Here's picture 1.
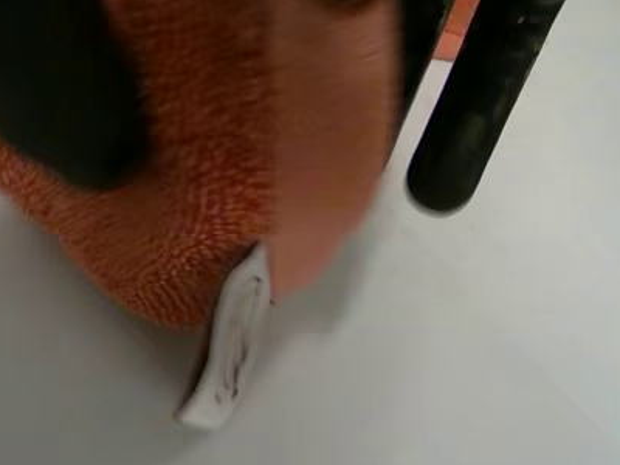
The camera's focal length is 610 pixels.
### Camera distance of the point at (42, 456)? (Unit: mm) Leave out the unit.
125

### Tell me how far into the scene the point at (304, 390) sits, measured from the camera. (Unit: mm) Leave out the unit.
165

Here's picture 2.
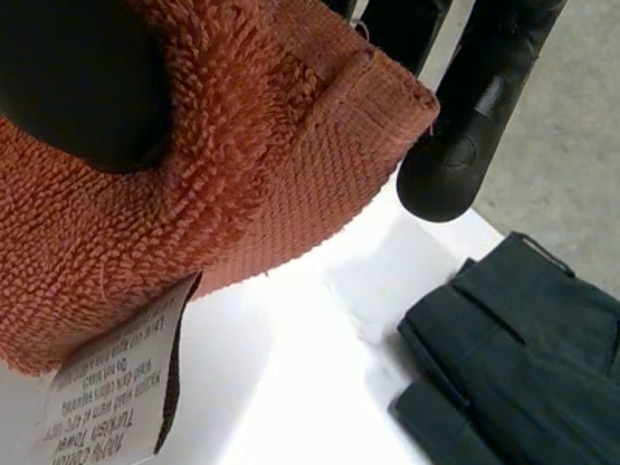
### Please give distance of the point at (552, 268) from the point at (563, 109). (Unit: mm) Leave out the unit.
257

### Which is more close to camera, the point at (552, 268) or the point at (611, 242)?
point at (552, 268)

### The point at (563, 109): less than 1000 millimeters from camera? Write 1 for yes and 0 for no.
1

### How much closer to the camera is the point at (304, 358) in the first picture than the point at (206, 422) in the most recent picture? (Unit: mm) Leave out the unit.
72

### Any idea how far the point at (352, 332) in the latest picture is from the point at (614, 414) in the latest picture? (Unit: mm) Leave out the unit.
136

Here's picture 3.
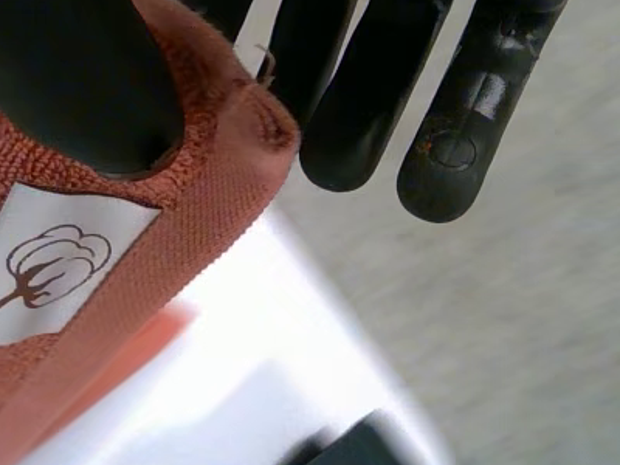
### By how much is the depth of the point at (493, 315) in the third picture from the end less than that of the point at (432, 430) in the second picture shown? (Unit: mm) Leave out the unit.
98

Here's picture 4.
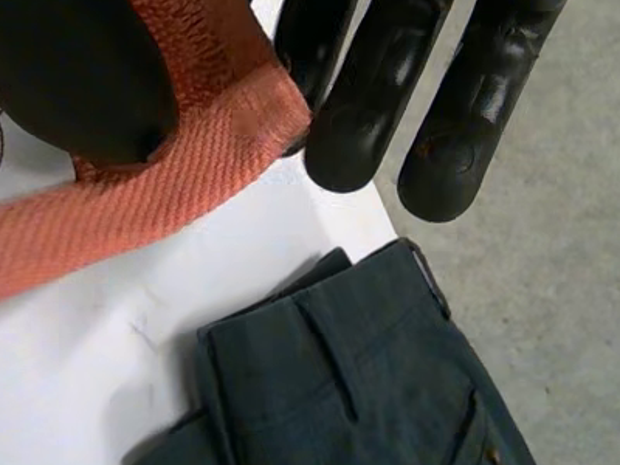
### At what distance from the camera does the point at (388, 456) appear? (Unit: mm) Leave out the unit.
240

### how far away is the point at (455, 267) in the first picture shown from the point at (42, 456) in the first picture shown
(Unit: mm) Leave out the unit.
146

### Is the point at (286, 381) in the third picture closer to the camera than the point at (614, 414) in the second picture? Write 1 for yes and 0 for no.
0

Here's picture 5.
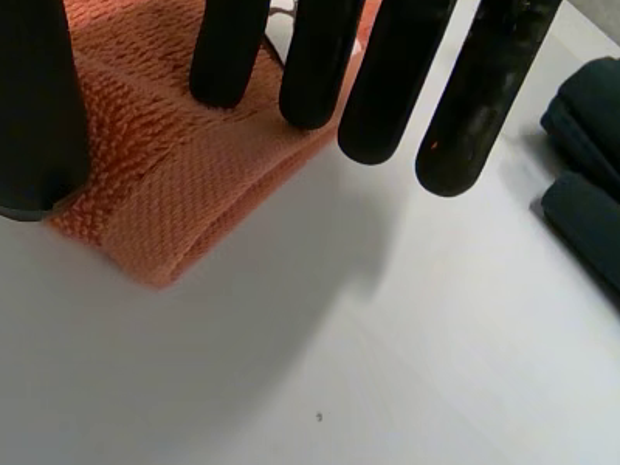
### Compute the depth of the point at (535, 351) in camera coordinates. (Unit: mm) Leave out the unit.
190

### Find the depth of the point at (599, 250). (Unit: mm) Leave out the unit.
235

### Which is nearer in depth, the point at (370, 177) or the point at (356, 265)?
point at (356, 265)

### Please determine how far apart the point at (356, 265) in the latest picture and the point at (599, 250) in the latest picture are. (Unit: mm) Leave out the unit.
114

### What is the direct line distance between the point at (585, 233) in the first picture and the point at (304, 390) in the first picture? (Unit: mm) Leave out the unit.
169

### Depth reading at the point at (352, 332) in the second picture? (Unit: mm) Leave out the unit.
354

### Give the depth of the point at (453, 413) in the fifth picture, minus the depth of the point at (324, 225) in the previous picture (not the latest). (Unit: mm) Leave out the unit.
-278

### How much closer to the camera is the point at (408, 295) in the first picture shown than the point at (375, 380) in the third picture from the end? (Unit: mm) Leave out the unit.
463

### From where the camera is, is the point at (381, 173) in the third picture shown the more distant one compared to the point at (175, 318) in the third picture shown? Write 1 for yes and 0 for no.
1

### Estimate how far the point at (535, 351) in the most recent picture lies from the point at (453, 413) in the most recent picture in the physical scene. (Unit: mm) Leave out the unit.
47

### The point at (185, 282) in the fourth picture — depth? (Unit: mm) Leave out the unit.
261

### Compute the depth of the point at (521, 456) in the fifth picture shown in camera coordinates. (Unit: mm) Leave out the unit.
162

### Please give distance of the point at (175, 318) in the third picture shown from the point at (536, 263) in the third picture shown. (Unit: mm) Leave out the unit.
344

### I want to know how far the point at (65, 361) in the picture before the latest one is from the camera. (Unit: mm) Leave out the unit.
190

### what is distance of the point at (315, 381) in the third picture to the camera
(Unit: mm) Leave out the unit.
582

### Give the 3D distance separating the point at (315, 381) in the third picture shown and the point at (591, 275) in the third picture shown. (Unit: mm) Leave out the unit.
271

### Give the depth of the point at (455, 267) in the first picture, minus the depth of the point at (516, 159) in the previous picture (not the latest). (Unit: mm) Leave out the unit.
-337

